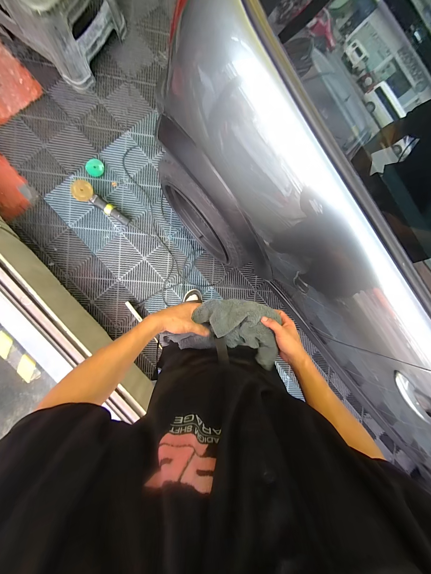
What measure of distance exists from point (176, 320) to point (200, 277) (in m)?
0.868

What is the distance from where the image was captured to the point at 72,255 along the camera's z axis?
120.7 centimetres

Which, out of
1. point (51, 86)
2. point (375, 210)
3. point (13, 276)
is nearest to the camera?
point (375, 210)

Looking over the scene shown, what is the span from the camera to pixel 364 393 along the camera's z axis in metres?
1.092

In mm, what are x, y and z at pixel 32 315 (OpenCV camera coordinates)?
(-808, 127, 949)

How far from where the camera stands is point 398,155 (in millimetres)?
682

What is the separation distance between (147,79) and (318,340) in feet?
5.415

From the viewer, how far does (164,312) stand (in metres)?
0.449

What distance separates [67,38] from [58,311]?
1.187 metres

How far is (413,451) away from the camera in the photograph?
111.6 centimetres

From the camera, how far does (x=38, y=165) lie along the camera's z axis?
3.747 ft

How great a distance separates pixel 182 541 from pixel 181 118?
0.905m

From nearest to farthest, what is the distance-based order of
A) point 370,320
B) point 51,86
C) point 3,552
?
point 3,552, point 370,320, point 51,86

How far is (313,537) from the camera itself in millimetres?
148

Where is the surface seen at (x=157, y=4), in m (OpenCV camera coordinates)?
(-0.305, -1.480, 1.129)

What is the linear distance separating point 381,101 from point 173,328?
3.876 ft

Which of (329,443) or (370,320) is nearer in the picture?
(329,443)

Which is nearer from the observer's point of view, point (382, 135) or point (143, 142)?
point (382, 135)

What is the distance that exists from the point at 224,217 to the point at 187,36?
437mm

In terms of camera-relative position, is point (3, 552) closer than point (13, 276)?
Yes

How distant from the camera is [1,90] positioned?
3.572ft

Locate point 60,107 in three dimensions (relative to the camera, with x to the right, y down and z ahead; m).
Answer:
(-0.805, -0.931, 1.118)

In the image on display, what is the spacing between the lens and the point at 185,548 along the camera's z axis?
0.137m
